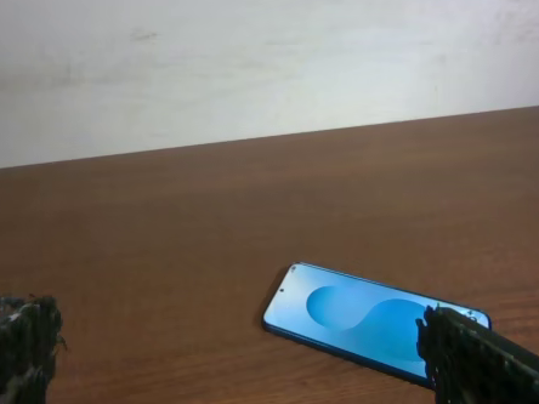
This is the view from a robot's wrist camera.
(1) For someone behind the camera facing the same way, is the wooden side board at (469, 209) on their right-hand side?
1. no
2. yes
Solution: 2
(2) Which border of the image, right or left, is nearer to the wooden side board at (469, 209)?
1. right
2. left
Solution: 1
(3) When packing items in order from the camera's right side to its left side, would the gripper be packed after the phone at (341, 313)?
1. no
2. yes
Solution: 2
